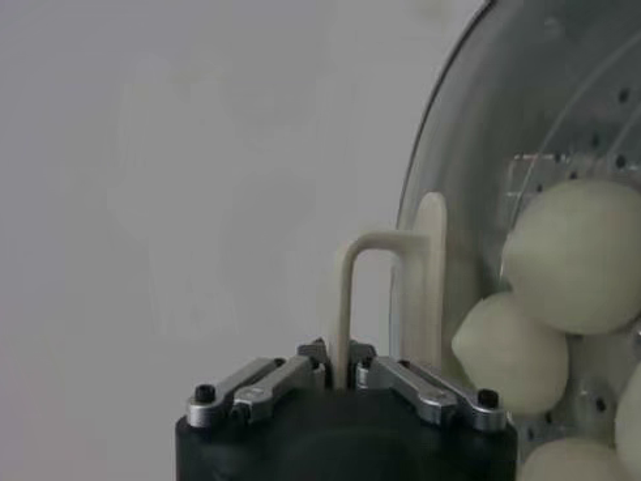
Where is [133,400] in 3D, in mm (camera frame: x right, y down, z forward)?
(-208, 178, 474)

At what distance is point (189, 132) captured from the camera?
1.581 ft

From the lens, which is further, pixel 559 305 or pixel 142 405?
pixel 142 405

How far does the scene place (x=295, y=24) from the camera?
19.26 inches

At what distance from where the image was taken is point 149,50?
477 millimetres

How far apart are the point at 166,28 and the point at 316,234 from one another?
0.286m

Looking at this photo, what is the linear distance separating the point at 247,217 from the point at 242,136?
0.092 m

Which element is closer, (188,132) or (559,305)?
(559,305)

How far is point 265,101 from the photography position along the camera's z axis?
48.8cm

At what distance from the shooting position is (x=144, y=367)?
47.6cm

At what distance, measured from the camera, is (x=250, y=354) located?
1.593 ft

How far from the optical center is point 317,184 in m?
0.493

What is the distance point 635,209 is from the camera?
180 mm

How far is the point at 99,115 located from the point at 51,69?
0.239 feet

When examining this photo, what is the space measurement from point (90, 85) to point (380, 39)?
332 mm

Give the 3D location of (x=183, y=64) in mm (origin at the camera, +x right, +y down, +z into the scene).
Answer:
(-154, -197, 480)

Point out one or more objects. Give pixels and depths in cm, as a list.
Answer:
- steamed baozi (580, 255): 18.2 cm
